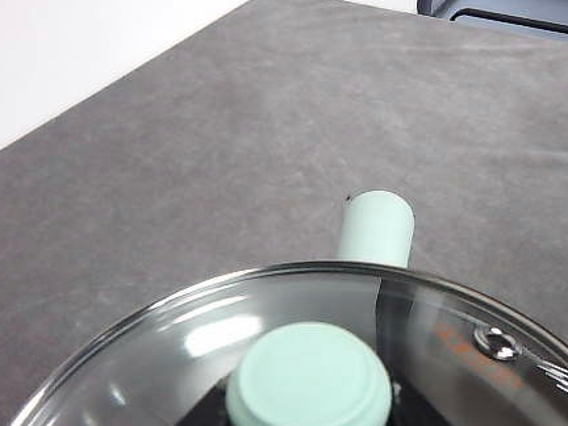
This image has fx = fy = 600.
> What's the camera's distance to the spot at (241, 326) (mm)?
Somewhere near 188 mm.
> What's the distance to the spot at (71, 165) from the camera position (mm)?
About 504 mm.
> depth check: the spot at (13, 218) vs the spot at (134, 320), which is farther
I think the spot at (13, 218).
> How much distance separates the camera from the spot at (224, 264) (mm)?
Around 406 mm.
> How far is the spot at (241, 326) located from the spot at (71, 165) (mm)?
I'd say 362 mm.
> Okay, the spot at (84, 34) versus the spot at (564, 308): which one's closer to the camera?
The nearer one is the spot at (564, 308).
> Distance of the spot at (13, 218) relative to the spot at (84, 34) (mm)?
roughly 210 mm
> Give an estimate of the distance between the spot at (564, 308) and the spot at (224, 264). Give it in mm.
221 mm or so.
